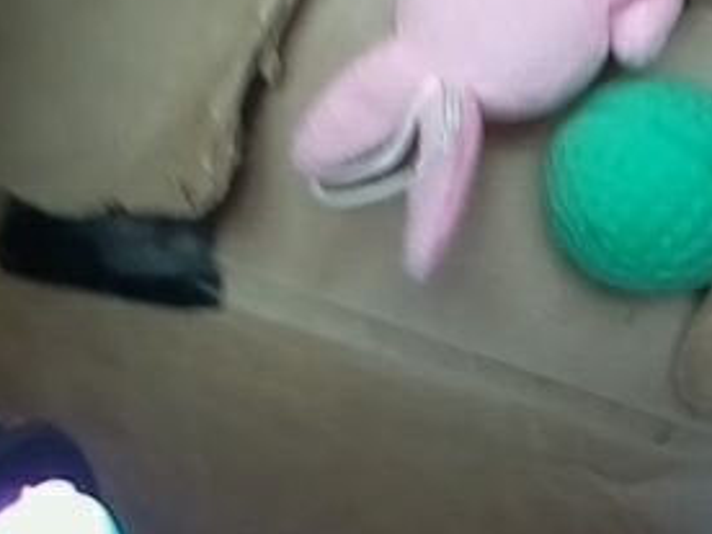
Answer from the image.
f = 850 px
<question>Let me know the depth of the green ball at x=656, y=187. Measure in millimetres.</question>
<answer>About 136 mm.</answer>
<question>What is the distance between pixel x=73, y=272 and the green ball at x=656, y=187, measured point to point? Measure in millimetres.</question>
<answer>About 115 mm.</answer>
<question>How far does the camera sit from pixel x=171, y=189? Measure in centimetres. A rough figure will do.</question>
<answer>About 16 cm.</answer>
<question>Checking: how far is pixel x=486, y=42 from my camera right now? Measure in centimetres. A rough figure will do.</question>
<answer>About 14 cm.</answer>
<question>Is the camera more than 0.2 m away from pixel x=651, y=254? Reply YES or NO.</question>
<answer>NO.</answer>
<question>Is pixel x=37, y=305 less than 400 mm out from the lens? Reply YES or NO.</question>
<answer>YES.</answer>
